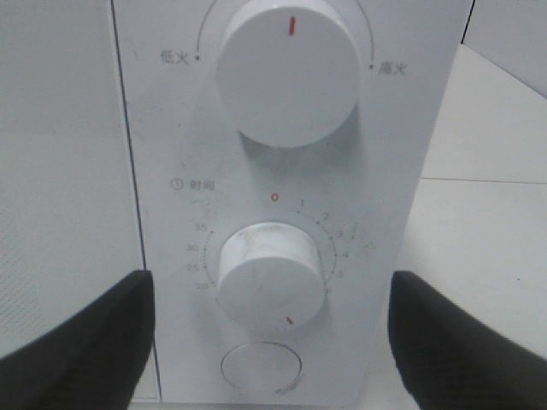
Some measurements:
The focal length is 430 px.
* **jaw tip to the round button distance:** 8.5cm
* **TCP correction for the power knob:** 0.4cm right, then 6.1cm up
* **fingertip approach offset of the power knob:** 0.7cm
